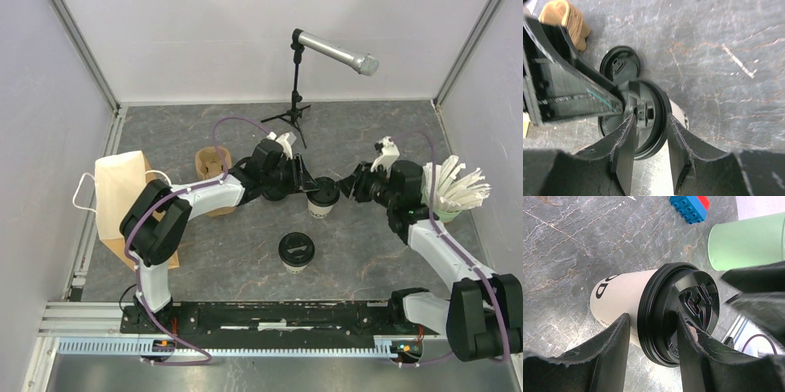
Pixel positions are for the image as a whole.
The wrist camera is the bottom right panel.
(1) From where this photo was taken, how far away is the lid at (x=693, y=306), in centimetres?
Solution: The distance between the lens and the lid at (x=693, y=306) is 15.7 centimetres.
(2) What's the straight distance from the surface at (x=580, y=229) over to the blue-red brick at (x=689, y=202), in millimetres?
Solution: A string stretched from the surface at (x=580, y=229) to the blue-red brick at (x=689, y=202) would measure 175 millimetres.
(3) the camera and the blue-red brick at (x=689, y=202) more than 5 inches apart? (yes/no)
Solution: Yes.
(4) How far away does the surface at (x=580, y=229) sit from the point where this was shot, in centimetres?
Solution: In this image, the depth of the surface at (x=580, y=229) is roughly 20.2 centimetres.
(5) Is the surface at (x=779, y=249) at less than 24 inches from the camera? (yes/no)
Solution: Yes.
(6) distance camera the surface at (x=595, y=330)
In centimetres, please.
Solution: From the lens, the surface at (x=595, y=330) is about 22.5 centimetres away.
